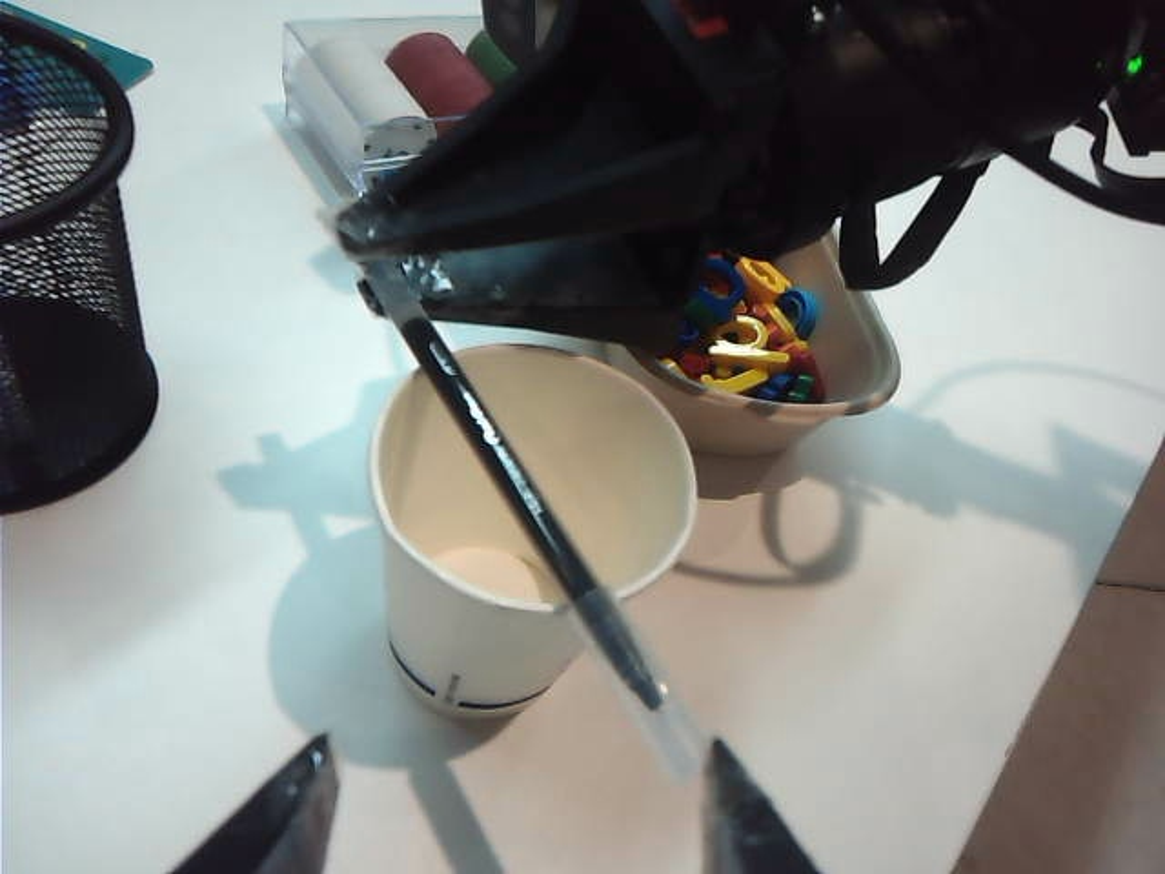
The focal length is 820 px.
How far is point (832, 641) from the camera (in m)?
0.279
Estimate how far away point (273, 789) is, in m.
0.084
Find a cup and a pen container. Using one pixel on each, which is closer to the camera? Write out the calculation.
Cup: at (483, 636), depth ≈ 17.4 cm
Pen container: at (79, 383), depth ≈ 22.8 cm
Comparison: 17.4 < 22.8
Answer: cup
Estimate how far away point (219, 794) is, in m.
0.201
